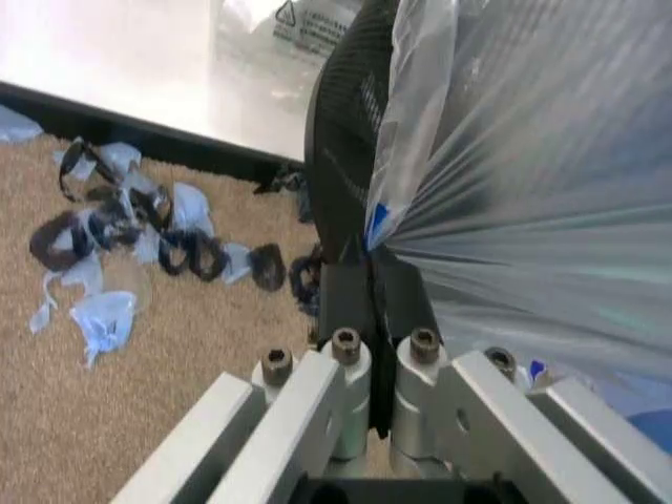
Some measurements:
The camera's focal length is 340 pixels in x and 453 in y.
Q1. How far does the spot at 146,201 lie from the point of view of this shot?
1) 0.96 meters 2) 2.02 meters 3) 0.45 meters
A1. 3) 0.45 meters

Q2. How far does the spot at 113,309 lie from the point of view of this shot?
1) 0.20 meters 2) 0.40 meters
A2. 2) 0.40 meters

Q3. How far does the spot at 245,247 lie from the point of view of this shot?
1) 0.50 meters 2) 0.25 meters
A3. 1) 0.50 meters

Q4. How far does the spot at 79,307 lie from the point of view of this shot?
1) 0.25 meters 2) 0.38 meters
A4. 2) 0.38 meters

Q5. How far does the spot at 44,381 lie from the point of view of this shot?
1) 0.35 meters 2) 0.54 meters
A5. 1) 0.35 meters

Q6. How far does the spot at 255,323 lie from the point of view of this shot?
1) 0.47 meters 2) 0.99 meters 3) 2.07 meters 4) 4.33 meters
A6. 1) 0.47 meters

